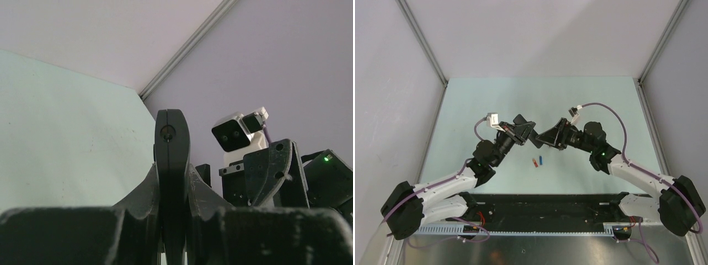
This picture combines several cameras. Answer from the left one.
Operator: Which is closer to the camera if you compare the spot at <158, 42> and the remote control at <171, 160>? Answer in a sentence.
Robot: It looks like the remote control at <171, 160> is nearer.
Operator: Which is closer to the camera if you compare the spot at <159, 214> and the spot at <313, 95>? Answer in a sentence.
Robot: It looks like the spot at <159, 214> is nearer.
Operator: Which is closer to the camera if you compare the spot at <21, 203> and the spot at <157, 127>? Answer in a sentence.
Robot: It looks like the spot at <157, 127> is nearer.
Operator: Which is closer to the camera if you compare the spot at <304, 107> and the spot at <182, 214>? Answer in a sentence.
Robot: It looks like the spot at <182, 214> is nearer.
